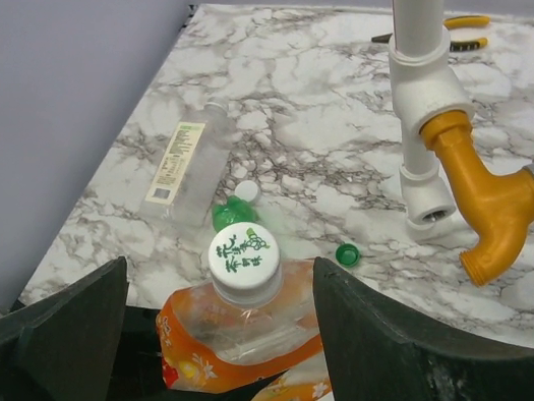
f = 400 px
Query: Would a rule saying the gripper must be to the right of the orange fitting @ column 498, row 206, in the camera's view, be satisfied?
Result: No
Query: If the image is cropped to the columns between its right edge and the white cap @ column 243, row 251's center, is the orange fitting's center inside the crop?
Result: Yes
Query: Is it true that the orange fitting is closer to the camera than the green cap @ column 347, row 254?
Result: Yes
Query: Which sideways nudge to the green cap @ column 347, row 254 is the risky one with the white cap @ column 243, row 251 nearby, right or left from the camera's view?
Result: Left
